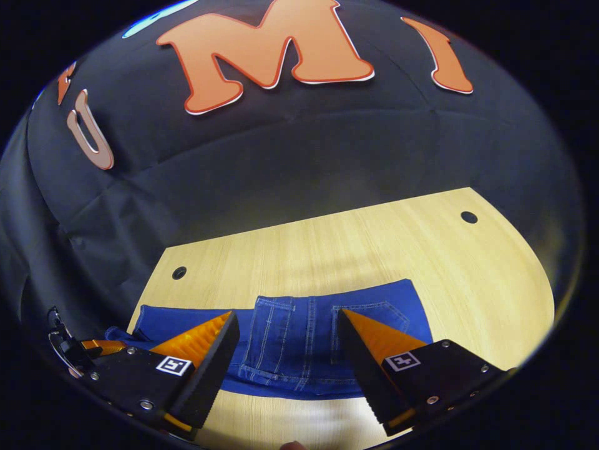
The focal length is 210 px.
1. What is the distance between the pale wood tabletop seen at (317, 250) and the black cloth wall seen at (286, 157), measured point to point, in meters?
0.251 m
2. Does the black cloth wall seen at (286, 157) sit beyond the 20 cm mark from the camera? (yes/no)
yes
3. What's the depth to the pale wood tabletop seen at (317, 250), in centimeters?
47.2 cm
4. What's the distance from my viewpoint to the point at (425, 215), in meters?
0.461 m
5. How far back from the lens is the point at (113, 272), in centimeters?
60.2 cm
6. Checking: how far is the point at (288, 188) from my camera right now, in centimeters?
50.5 cm
